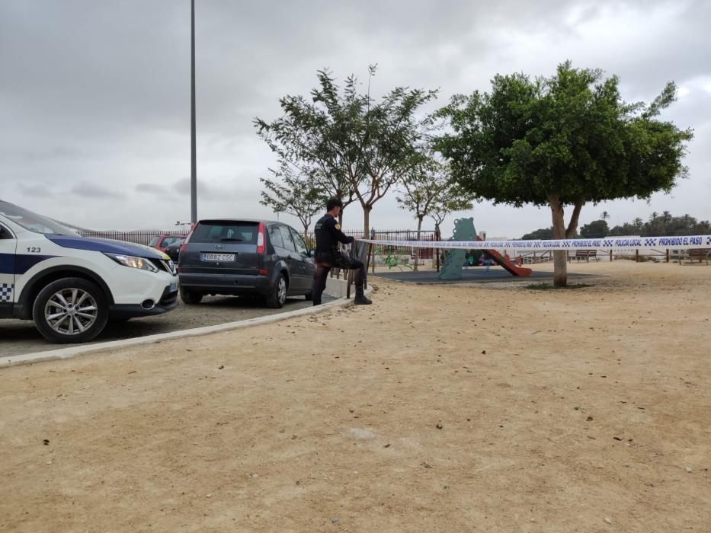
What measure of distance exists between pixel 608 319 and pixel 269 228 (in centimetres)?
565

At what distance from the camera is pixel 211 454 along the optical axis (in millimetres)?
3189

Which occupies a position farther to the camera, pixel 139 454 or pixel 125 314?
pixel 125 314

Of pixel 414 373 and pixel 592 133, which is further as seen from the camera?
pixel 592 133

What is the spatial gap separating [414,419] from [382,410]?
26 centimetres

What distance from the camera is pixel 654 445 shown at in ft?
11.2

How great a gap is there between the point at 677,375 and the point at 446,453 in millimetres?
2801

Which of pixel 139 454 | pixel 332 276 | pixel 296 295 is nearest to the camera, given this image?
pixel 139 454

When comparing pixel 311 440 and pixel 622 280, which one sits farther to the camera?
pixel 622 280

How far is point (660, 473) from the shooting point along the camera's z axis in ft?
9.99

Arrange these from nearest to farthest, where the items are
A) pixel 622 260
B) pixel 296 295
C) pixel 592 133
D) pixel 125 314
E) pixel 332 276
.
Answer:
pixel 125 314, pixel 296 295, pixel 592 133, pixel 332 276, pixel 622 260

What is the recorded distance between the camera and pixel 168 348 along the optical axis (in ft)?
19.8

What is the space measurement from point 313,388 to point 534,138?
12098mm

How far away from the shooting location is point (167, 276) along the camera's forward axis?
7434 millimetres

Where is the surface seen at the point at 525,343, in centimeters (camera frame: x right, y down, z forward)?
(191, 86, 659)

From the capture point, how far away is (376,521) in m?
2.50

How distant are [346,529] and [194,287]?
26.2 ft

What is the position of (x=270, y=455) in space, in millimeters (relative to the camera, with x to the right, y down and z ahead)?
(-462, 1034, 3191)

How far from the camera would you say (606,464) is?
3133 mm

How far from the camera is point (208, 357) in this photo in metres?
5.63

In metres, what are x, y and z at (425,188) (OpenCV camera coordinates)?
(4.03, -4.49, 33.62)

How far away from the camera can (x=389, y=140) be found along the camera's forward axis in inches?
849

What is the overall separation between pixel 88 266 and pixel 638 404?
5741mm
